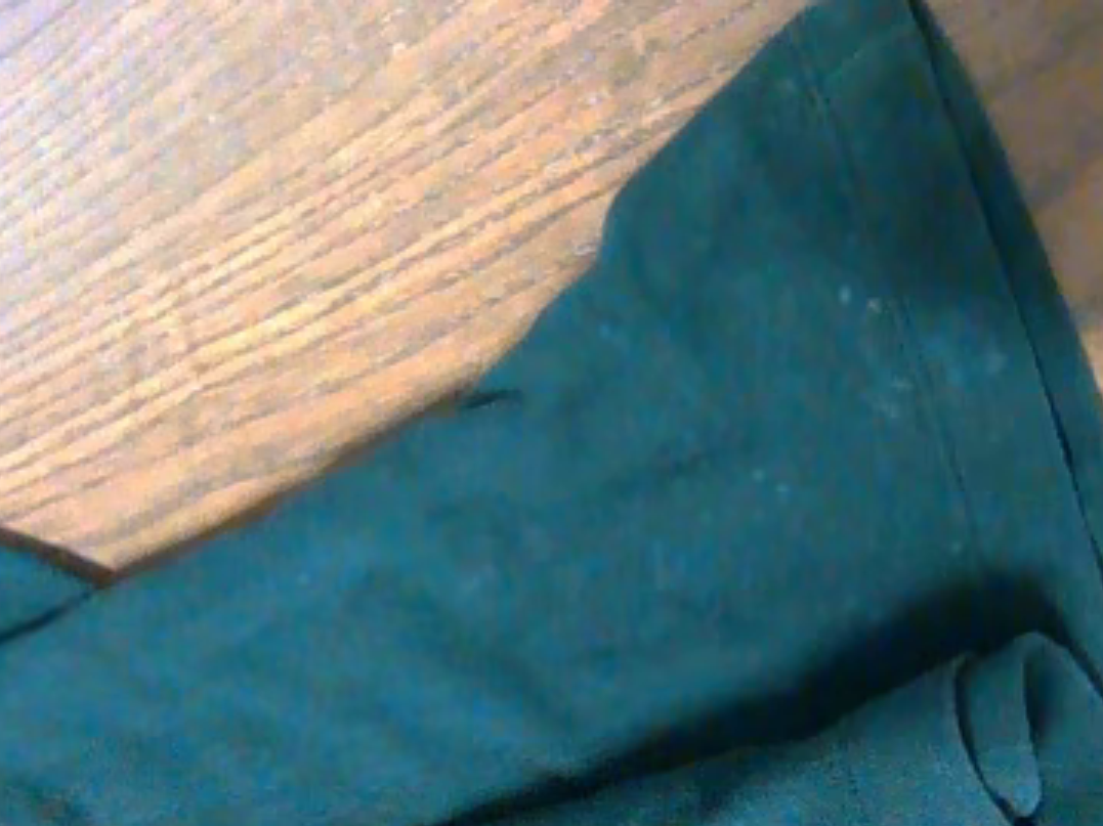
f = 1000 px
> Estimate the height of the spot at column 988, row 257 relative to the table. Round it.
0 centimeters
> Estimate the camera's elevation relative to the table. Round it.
20 centimeters
